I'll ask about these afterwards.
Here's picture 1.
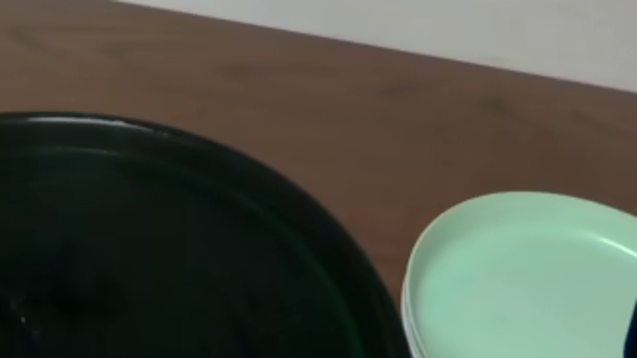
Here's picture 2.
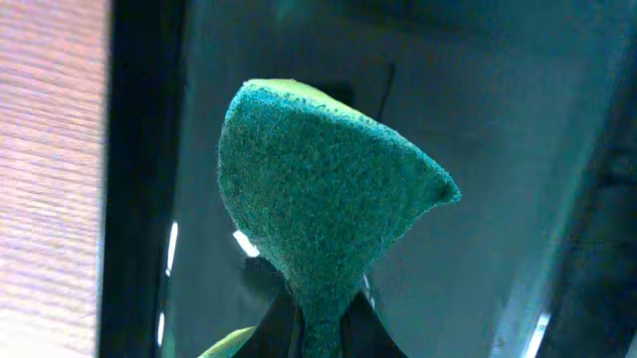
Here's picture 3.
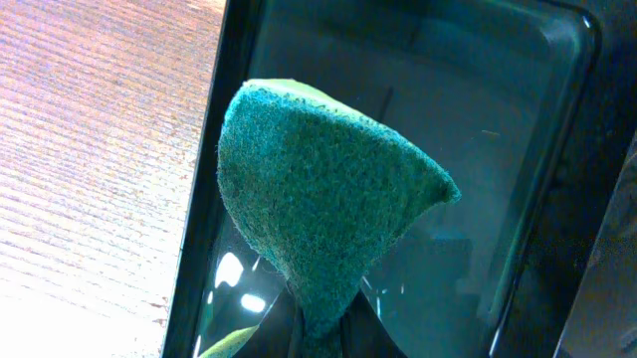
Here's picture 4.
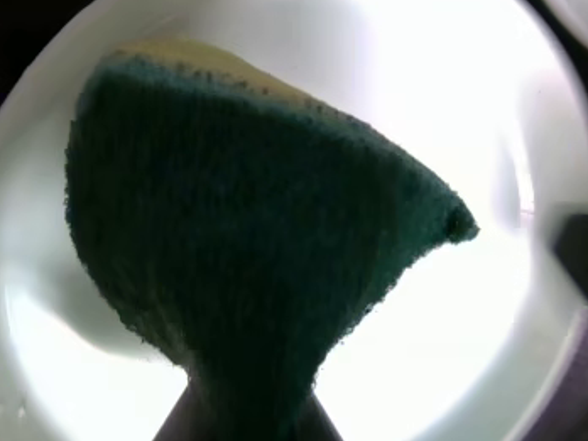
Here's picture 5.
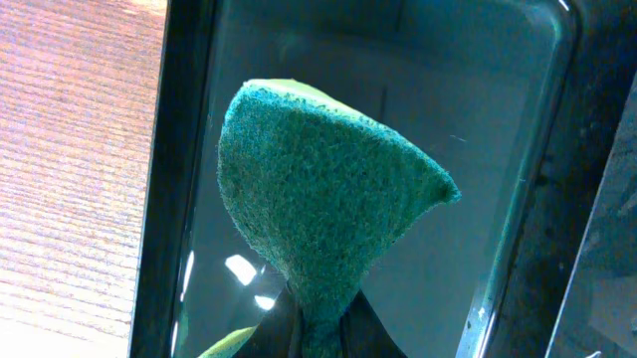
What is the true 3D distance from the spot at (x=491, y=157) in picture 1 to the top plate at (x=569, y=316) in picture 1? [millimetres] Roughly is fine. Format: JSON {"result_mm": 157}
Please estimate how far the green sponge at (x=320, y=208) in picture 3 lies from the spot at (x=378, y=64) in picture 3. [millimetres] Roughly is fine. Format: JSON {"result_mm": 124}
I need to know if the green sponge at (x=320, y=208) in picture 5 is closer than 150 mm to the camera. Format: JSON {"result": true}
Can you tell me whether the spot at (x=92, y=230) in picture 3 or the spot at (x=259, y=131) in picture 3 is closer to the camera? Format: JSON {"result": "spot at (x=259, y=131) in picture 3"}
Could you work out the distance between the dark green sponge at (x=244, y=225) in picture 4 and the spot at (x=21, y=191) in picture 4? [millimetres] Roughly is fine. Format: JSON {"result_mm": 85}
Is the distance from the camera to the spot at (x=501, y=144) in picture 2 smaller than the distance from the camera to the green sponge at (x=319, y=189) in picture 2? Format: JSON {"result": false}
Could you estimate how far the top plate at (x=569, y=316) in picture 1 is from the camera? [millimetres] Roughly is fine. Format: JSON {"result_mm": 333}
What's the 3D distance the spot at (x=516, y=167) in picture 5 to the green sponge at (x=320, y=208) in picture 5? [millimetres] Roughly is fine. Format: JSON {"result_mm": 145}
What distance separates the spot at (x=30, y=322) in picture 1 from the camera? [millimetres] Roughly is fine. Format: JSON {"result_mm": 297}
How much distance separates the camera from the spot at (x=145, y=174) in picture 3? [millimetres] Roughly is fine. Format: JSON {"result_mm": 174}
